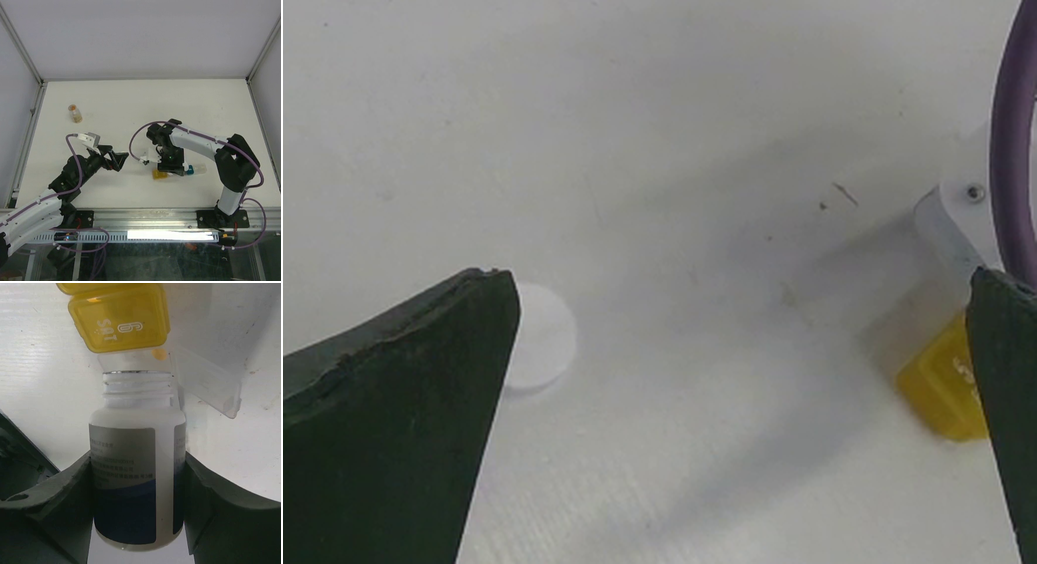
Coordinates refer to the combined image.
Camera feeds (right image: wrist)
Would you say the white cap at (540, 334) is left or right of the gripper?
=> left
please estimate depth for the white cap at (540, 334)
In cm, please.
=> 28.1 centimeters
